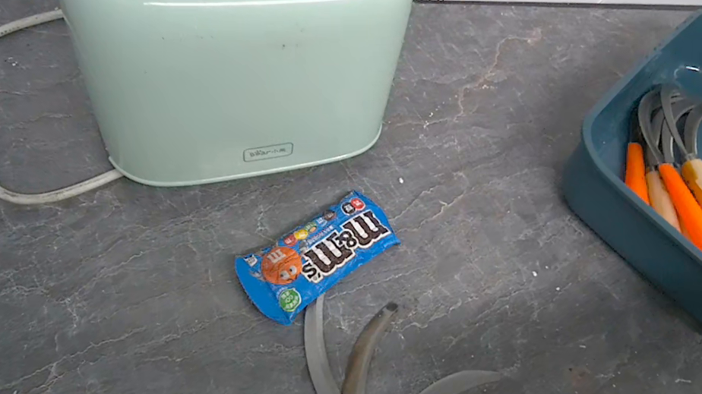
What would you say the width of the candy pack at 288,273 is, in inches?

About 2 in.

